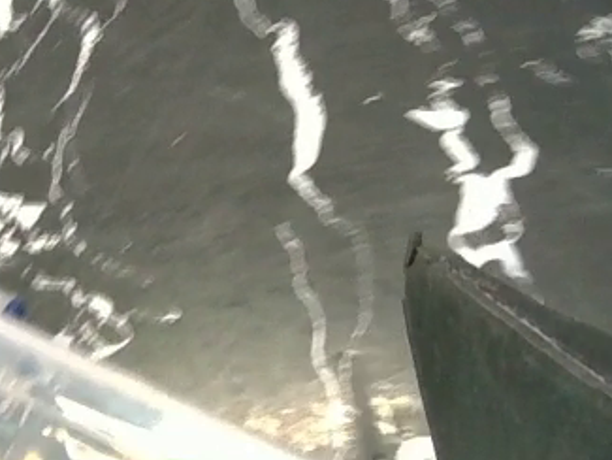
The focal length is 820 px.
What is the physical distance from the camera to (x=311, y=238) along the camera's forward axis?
0.709ft

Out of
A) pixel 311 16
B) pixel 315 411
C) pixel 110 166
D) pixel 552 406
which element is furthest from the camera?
pixel 311 16

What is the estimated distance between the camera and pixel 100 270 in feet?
0.689

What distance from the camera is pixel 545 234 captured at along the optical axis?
0.722 feet

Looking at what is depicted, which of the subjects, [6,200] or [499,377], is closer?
[499,377]

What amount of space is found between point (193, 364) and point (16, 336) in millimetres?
56

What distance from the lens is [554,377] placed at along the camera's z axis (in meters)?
0.095

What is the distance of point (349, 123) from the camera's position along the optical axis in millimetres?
229

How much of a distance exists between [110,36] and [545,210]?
131 mm

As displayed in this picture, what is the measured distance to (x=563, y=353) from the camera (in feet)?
0.327

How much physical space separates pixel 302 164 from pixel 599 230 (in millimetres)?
77

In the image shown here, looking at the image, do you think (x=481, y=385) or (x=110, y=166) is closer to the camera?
(x=481, y=385)

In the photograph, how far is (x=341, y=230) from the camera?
0.218 metres

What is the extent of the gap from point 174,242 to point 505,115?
97mm

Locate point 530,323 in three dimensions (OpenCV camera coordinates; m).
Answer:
(0.028, 0.012, 0.110)

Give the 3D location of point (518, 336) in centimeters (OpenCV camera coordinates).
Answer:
(2.5, 1.3, 10.5)

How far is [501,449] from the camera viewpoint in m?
0.112

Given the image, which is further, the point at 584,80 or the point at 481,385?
the point at 584,80

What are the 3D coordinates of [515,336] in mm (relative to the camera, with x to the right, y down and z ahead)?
(25, 13, 106)

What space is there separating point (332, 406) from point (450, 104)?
89 millimetres

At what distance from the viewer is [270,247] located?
0.215 meters

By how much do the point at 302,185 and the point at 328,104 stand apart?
26mm

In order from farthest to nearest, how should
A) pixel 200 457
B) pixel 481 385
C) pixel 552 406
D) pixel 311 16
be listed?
pixel 311 16 → pixel 200 457 → pixel 481 385 → pixel 552 406
